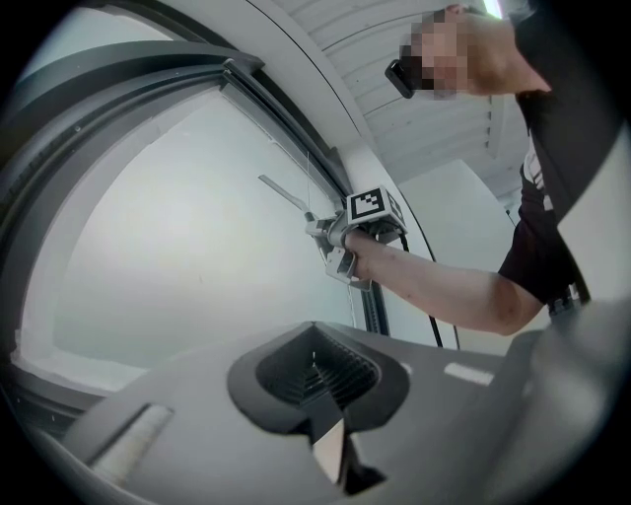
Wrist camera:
Q1. what depth is the squeegee at (282, 191) at
I need it in centimeters. Reply in plain English.
A1. The camera sees the squeegee at (282, 191) at a depth of 40.2 cm.

Q2. what depth is the point at (298, 281) at
I need it in centimeters. Reply in plain English.
A2. The camera sees the point at (298, 281) at a depth of 35.1 cm.

Q3. what depth is the point at (316, 138) at
I need it in centimeters. Reply in plain English.
A3. The camera sees the point at (316, 138) at a depth of 102.6 cm.

Q4. what depth is the point at (365, 150) at
I need it in centimeters. Reply in plain English.
A4. The camera sees the point at (365, 150) at a depth of 95.2 cm.

Q5. what depth is the point at (286, 204) at
I need it in centimeters. Reply in plain English.
A5. The camera sees the point at (286, 204) at a depth of 42.1 cm.

Q6. what depth is the point at (255, 202) at
I need it in centimeters. Reply in plain English.
A6. The camera sees the point at (255, 202) at a depth of 31.8 cm.

